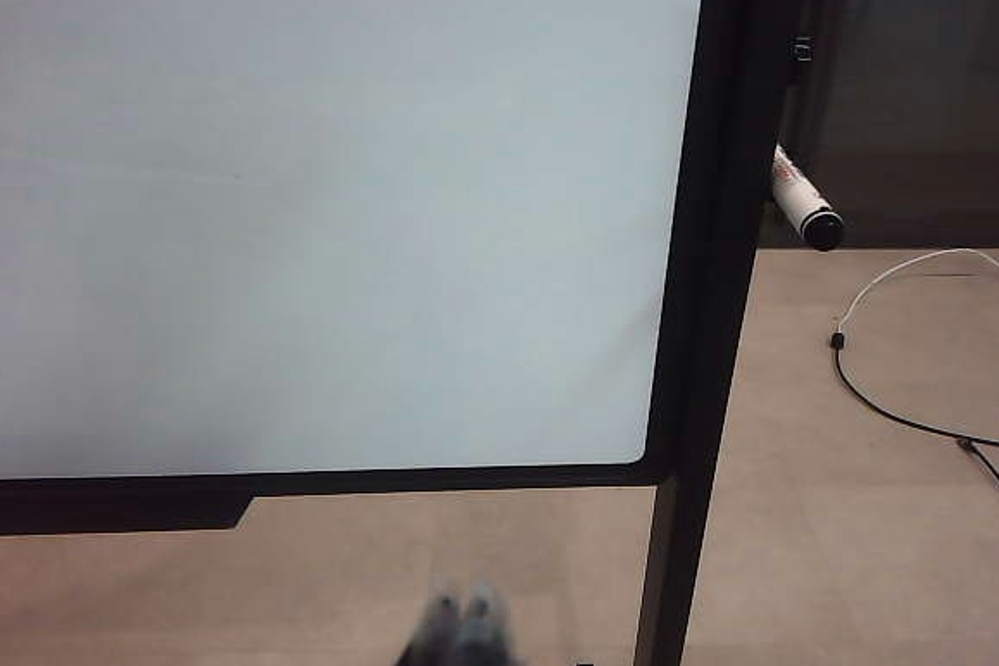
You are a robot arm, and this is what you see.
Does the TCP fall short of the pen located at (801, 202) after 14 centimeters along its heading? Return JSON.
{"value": true}
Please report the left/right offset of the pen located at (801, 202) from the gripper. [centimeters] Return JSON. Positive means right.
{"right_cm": 11.1}
